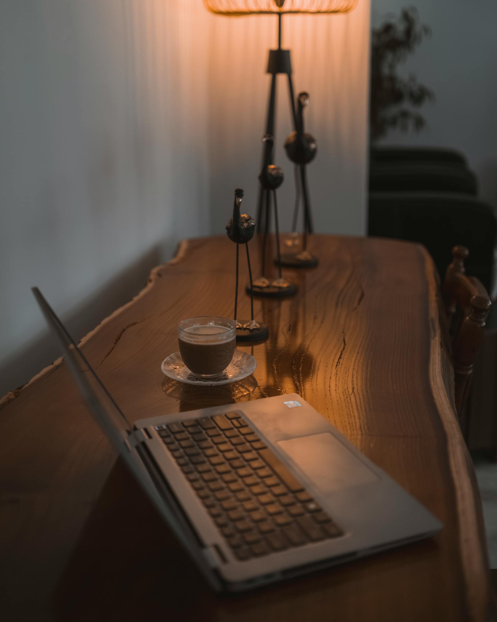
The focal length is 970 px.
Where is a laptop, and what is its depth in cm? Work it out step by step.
Pixel: (256, 483)
Edge pixels: (32, 290), (426, 536)
Size in the image = sqrt((426 - 32)**2 + (536 - 290)**2) = 464 px
Physical size ~ 42.7 cm
Distance from the camera = focal length * physical size / size in the image = 970 * 42.7 / 464 = 89.3 cm
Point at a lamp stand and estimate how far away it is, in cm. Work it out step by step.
Pixel: (275, 69)
Edge pixels: (279, 13), (305, 248)
Size in the image = sqrt((305 - 279)**2 + (248 - 13)**2) = 236 px
Physical size ~ 45.6 cm
Distance from the camera = focal length * physical size / size in the image = 970 * 45.6 / 236 = 187.4 cm
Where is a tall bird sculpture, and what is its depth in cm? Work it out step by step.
Pixel: (300, 158)
Edge pixels: (302, 266), (303, 92)
Size in the image = sqrt((303 - 302)**2 + (266 - 92)**2) = 174 px
Physical size ~ 29.5 cm
Distance from the camera = focal length * physical size / size in the image = 970 * 29.5 / 174 = 164.5 cm
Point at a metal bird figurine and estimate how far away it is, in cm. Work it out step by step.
Pixel: (268, 189)
Edge pixels: (268, 133), (277, 294)
Size in the image = sqrt((277 - 268)**2 + (294 - 133)**2) = 161 px
Physical size ~ 23.9 cm
Distance from the camera = focal length * physical size / size in the image = 970 * 23.9 / 161 = 144.0 cm
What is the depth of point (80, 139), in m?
1.416
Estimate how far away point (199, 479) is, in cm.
90.7
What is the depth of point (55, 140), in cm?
133.1
